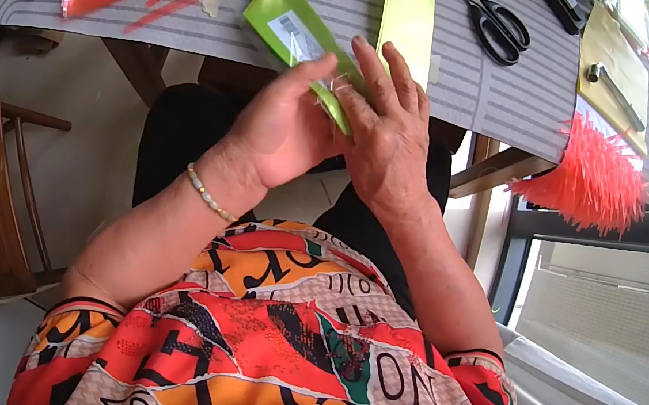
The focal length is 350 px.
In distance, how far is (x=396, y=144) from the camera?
276 millimetres

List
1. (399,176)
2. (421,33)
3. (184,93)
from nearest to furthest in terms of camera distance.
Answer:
(399,176) < (421,33) < (184,93)

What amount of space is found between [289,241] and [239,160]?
0.14m

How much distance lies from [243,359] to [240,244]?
7.17 inches

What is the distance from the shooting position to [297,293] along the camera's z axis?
32.0cm

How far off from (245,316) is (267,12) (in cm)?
28.1

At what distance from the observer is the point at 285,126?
0.28 m

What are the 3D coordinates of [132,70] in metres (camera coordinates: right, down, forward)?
(-0.486, -0.328, 0.755)

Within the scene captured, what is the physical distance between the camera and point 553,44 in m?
0.39

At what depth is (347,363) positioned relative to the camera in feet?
0.80

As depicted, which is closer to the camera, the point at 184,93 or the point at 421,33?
the point at 421,33

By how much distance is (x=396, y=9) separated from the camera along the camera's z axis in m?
0.33

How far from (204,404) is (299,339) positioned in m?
0.10

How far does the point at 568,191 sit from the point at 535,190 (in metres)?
0.06

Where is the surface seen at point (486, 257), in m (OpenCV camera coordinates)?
(0.567, 0.203, 1.140)

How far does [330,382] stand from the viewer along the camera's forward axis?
22.7 cm

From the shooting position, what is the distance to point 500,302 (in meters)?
1.14

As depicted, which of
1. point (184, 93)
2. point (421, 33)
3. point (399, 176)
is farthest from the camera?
point (184, 93)

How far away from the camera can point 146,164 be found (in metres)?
0.48

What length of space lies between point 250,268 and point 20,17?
0.44m

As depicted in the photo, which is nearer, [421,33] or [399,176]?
[399,176]

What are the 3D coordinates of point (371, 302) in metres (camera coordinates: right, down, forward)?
(0.047, 0.099, 0.337)
